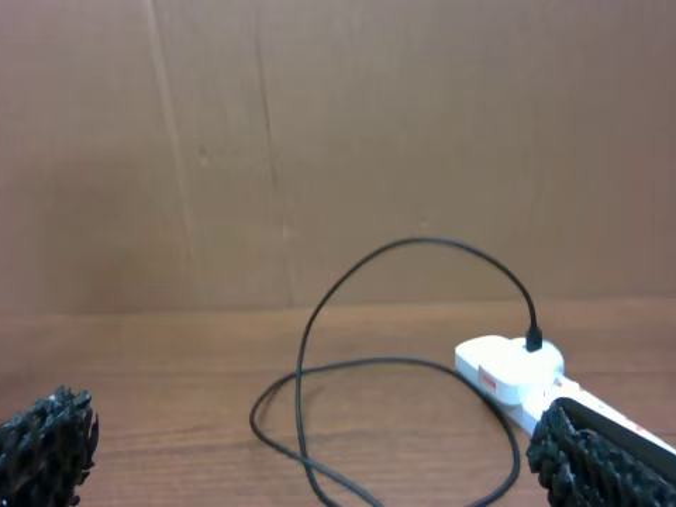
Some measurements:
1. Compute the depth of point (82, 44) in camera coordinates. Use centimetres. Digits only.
59.7
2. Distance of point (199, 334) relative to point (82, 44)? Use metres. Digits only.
0.422
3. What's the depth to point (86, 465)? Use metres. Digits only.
0.091
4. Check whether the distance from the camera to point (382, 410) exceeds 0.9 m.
No.
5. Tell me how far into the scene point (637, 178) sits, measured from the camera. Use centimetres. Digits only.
56.4
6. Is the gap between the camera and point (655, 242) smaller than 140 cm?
Yes.
